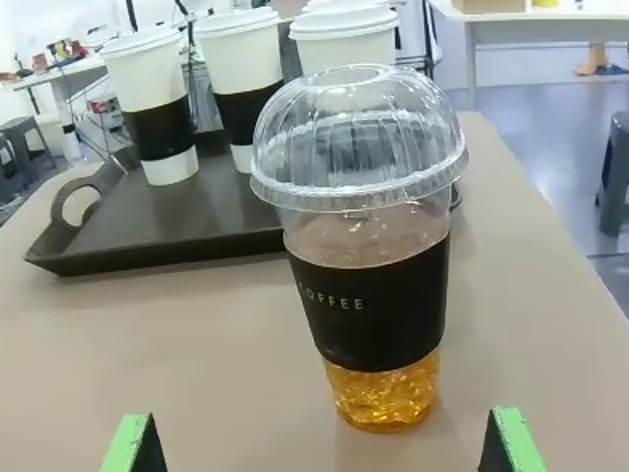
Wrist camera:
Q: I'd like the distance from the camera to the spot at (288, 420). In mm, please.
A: 310
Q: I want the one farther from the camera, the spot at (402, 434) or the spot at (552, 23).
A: spot at (552, 23)
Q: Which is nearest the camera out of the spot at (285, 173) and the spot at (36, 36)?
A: spot at (285, 173)
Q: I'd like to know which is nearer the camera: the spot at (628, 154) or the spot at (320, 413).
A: spot at (320, 413)
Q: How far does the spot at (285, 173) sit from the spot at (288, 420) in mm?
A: 154
